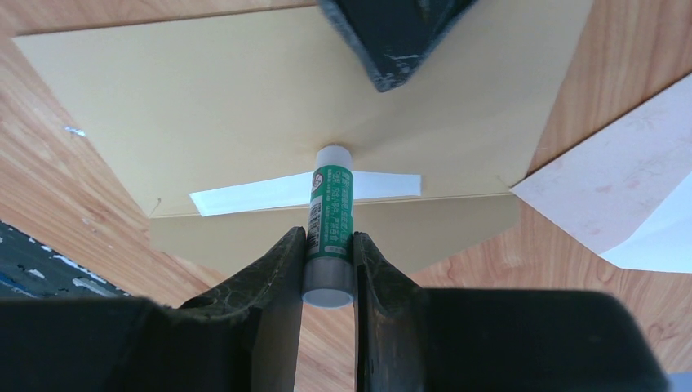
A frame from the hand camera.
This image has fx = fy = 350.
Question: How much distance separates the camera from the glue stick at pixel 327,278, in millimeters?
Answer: Roughly 126 mm.

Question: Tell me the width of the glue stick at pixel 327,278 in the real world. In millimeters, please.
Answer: Roughly 18 mm.

